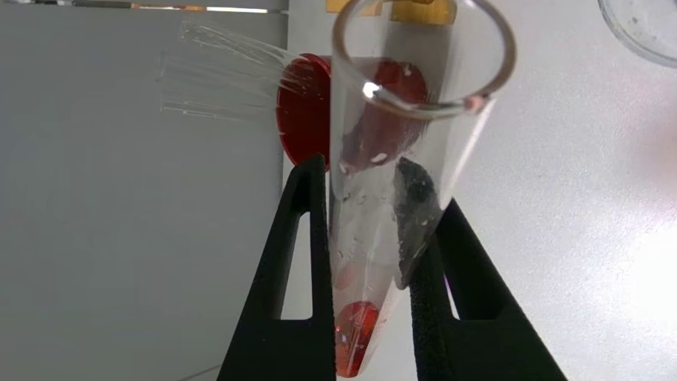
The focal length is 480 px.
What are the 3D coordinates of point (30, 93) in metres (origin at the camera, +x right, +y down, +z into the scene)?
(-0.251, -0.079, 0.380)

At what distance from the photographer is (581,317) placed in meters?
0.299

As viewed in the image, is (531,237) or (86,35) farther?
(86,35)

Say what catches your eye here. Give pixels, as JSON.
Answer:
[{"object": "low clear glass dish", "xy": [623, 34]}]

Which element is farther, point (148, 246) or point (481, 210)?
point (148, 246)

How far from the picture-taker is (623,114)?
260mm

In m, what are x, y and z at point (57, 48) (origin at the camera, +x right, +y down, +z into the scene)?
(-0.230, -0.116, 0.381)

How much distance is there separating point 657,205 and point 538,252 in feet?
0.254

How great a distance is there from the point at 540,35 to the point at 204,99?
1.029ft

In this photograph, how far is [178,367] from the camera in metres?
0.558

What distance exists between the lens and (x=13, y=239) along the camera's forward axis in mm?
406

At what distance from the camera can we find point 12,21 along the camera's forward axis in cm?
35.6

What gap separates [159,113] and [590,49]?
35.7 cm

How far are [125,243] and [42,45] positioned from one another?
0.643 feet

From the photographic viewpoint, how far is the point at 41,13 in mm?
366

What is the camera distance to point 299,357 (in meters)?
0.076

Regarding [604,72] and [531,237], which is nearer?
[604,72]

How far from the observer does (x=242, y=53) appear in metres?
0.483
